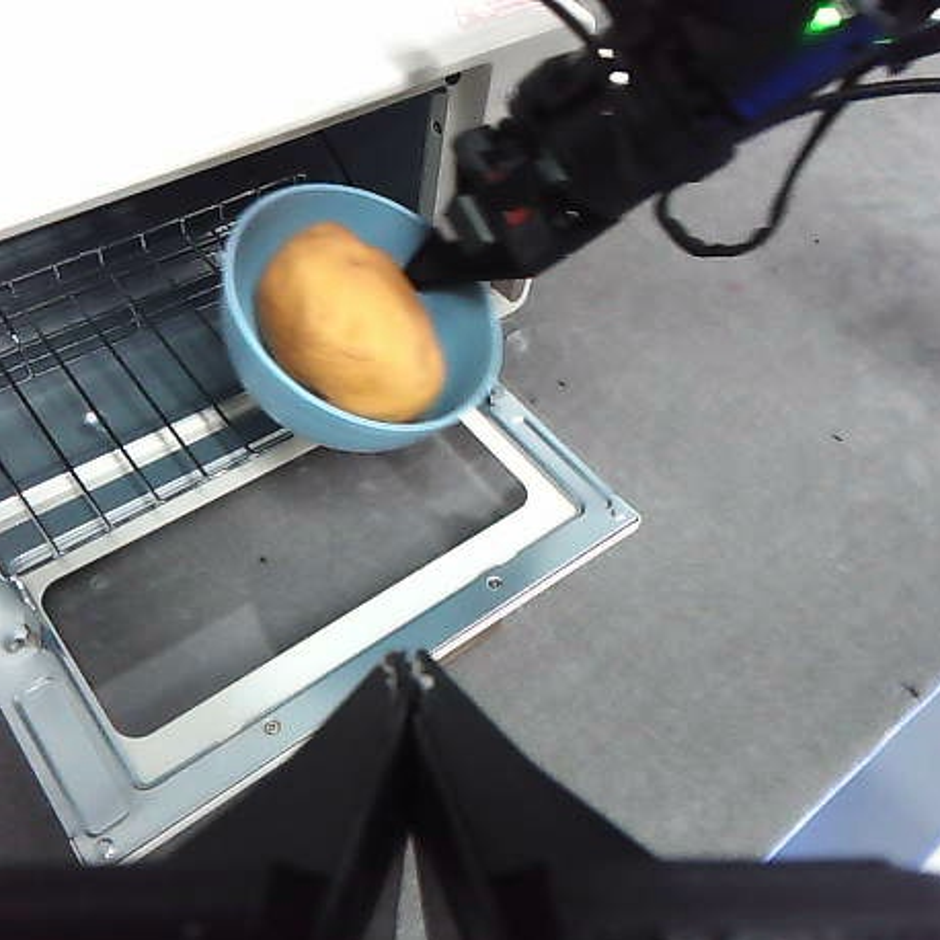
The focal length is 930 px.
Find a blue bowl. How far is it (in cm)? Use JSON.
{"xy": [466, 327], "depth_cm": 43.3}
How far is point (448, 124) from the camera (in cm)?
41.6
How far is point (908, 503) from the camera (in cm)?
53.2
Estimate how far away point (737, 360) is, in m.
0.587
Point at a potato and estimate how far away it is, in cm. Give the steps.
Location: (343, 319)
Edges: (268, 268), (442, 384)
Span in the image = sqrt((442 - 268)^2 + (384 - 268)^2) = 209 px
Actual span: about 9.0 cm
Depth = focal length * actual span / span in the image = 930 * 9.0 / 209 = 40.0 cm
